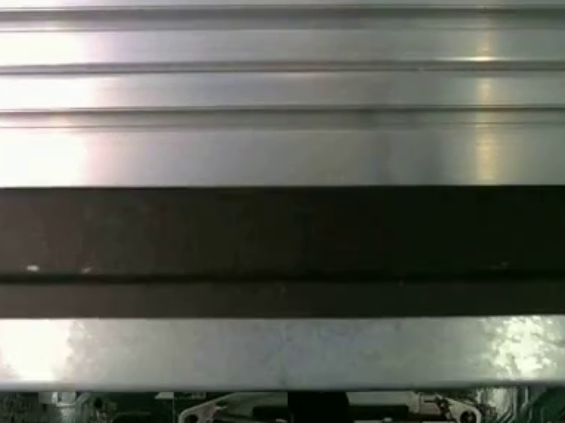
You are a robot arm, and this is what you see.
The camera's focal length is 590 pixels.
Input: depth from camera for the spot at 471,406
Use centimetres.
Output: Around 20.2 cm.
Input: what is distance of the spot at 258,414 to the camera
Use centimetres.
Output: Around 20.1 cm.
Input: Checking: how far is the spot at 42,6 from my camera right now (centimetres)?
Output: Around 22.5 cm.
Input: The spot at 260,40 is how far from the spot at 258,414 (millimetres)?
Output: Around 139 mm.
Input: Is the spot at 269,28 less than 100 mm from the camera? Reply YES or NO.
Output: NO.
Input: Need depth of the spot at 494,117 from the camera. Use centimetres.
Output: Around 23.4 cm.
